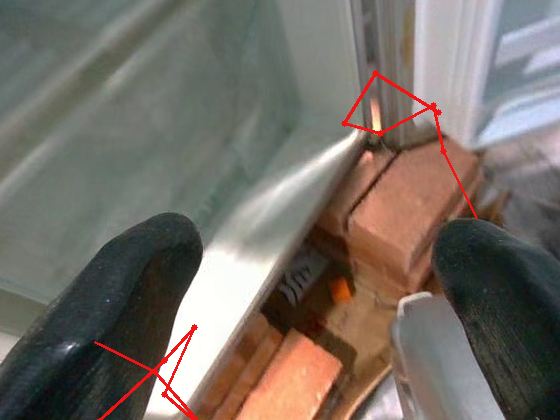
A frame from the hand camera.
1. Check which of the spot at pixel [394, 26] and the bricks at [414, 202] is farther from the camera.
bricks at [414, 202]
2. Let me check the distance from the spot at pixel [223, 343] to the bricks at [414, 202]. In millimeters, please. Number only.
288
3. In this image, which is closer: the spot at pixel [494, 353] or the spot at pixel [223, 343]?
spot at pixel [494, 353]
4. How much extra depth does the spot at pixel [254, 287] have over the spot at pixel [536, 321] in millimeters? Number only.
364
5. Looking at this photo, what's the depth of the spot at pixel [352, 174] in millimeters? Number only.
530
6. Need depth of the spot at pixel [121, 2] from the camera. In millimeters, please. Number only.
298
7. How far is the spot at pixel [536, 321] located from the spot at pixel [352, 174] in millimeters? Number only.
475
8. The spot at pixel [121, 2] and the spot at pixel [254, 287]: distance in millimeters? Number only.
292
